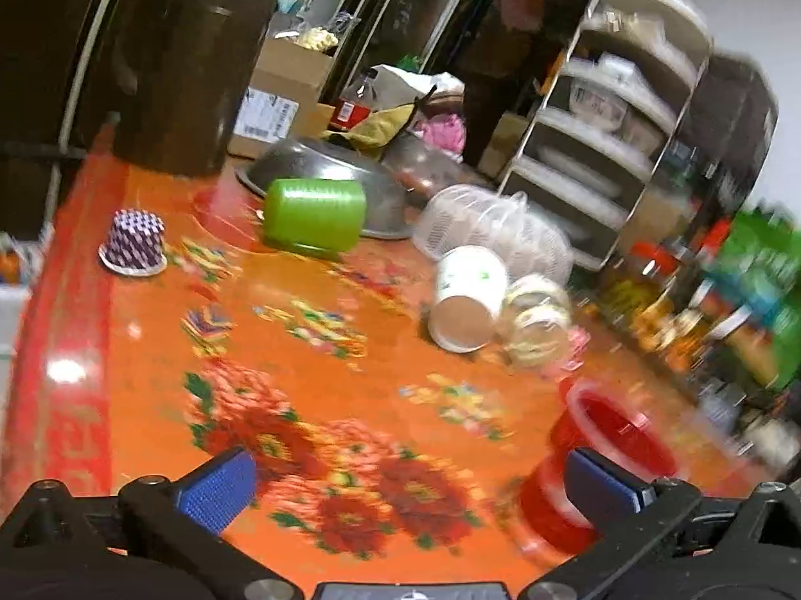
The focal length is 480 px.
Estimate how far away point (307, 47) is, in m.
0.663
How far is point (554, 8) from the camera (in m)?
1.283
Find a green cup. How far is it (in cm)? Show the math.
Location: (318, 215)
Endpoints: (263, 212), (364, 217)
Size in the image = √((364 − 263)² + (217 − 212)²) = 101 px
Physical size ≈ 9.4 cm
Depth = focal length × physical size ÷ size in the image = 480 × 9.4 ÷ 101 = 44.7 cm
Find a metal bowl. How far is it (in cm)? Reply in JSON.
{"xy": [293, 157], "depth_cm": 56.0}
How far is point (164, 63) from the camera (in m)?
0.429
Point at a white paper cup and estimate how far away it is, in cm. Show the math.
Location: (471, 284)
Endpoints: (435, 294), (501, 305)
Size in the image = √((501 − 435)² + (305 − 294)²) = 67 px
Physical size ≈ 5.5 cm
Depth = focal length × physical size ÷ size in the image = 480 × 5.5 ÷ 67 = 39.4 cm
